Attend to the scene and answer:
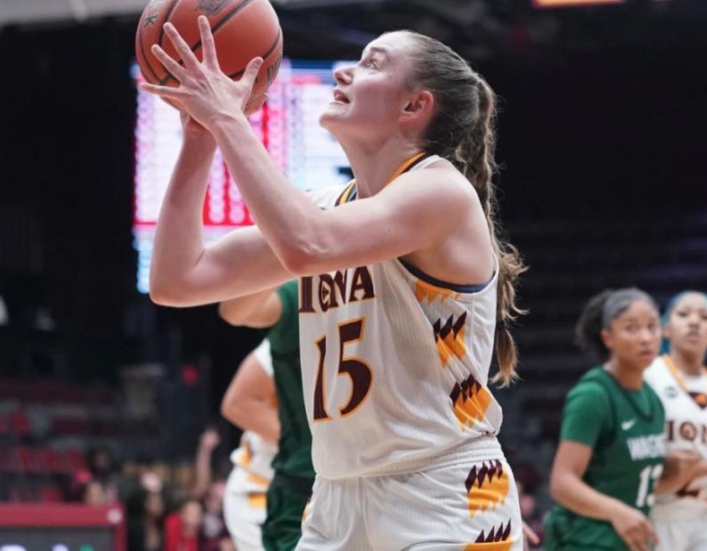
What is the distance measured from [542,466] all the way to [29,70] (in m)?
7.87

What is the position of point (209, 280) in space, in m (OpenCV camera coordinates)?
(-0.29, 0.01, 2.92)

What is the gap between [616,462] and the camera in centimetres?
508

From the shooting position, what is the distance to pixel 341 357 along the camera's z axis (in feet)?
9.14

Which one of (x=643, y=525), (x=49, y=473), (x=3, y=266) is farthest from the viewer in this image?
(x=3, y=266)

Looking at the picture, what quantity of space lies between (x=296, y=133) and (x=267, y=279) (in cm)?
990

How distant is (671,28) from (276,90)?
294 inches

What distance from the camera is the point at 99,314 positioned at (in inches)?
713

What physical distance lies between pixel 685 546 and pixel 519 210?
46.6 ft

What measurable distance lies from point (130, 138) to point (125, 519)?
308 inches

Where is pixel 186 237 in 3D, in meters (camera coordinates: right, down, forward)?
(-0.34, -0.08, 2.89)

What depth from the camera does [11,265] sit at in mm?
17491

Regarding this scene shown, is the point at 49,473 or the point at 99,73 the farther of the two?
the point at 99,73

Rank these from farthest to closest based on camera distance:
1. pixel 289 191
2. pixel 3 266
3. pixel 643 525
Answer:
pixel 3 266 > pixel 643 525 > pixel 289 191

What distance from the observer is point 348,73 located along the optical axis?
9.51 ft

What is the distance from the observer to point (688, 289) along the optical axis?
58.6 feet

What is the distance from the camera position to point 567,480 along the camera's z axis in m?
4.92

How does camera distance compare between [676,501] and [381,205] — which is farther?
[676,501]

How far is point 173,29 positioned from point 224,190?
32.3 feet

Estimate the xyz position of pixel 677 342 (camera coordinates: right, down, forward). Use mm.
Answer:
(1326, 274, 5799)

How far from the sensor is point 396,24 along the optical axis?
1638 centimetres

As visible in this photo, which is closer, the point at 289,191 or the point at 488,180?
the point at 289,191

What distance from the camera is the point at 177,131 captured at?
12.9 metres
